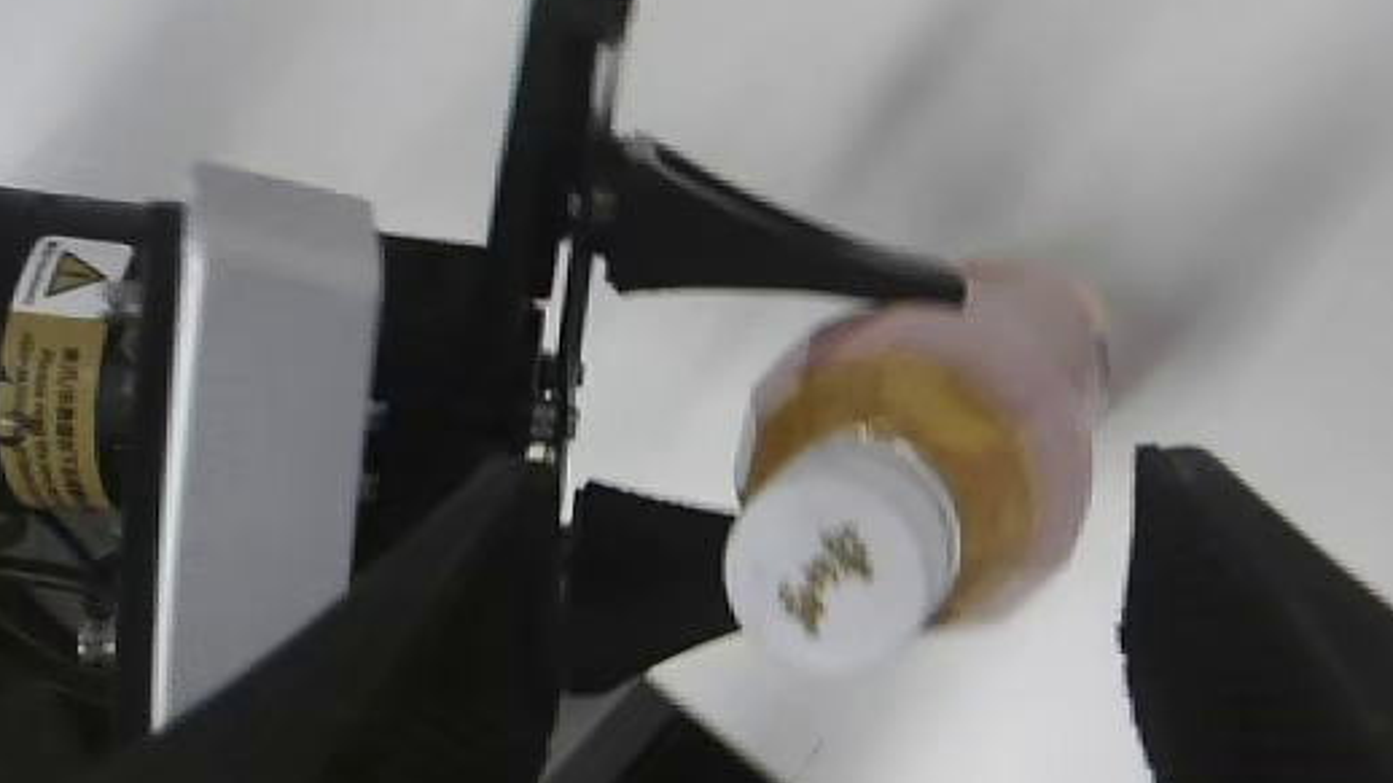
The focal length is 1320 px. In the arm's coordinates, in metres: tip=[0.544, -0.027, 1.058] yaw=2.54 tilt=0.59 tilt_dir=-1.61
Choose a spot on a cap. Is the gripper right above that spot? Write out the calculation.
Cap: pixel (840, 550)
Spot straight below the gripper: (1055, 457)
Error right in the picture: about -0.021 m
Error up in the picture: about -0.010 m
Picture right, in the arm's axes = (cos(yaw), sin(yaw)) = (cos(2.54), sin(2.54)) = (-0.824, 0.566)
Picture up, in the arm's axes = (-sin(yaw), cos(yaw)) = (-0.566, -0.824)
Move = error right * picture right + error up * picture up = -0.021 * (-0.824, 0.566) + (-0.010) * (-0.566, -0.824) = (0.023, -0.004) m
Target = tip + move = (0.544, -0.027) + (0.023, -0.004) = (0.567, -0.031) m
Length of the move = sqrt(0.023^2 + (-0.004)^2) = 0.023 m
Lined up (within 0.02 m)? 0.023 >= 0.02, so no
